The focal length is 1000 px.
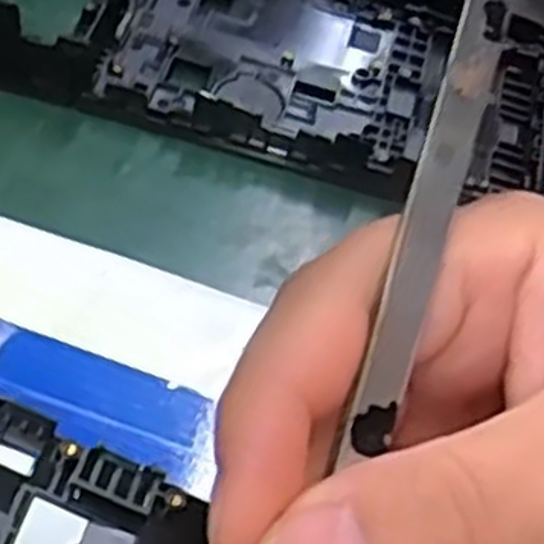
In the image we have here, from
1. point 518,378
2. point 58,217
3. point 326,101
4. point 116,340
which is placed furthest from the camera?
point 326,101

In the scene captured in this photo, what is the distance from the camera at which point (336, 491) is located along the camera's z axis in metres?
0.138

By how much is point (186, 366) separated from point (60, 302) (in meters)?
0.037

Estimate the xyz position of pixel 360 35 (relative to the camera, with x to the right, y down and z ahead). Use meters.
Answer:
(0.029, -0.078, 0.331)

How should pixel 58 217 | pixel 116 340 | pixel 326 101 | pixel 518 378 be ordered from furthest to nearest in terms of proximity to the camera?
pixel 326 101, pixel 58 217, pixel 116 340, pixel 518 378

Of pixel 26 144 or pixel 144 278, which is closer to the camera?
pixel 144 278

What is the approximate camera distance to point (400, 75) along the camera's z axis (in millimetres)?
319

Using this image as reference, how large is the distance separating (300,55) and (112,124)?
6.6 centimetres

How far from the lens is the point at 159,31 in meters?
0.316

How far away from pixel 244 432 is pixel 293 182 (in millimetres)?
172

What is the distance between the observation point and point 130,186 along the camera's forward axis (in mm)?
290

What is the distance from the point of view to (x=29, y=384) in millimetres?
237

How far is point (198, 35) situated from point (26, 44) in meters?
0.060

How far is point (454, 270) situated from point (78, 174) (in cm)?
16.0

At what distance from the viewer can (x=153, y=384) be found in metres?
0.243

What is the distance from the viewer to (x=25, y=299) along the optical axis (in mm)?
252

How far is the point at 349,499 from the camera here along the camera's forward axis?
13.7 cm

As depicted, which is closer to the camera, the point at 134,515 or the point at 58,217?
the point at 134,515

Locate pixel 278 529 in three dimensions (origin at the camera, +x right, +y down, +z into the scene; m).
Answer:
(0.001, 0.035, 0.136)

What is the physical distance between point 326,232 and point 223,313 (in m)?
0.049

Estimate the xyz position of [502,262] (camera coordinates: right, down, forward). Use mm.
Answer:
(34, -1, 154)

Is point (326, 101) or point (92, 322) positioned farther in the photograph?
point (326, 101)

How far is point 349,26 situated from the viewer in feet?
1.088
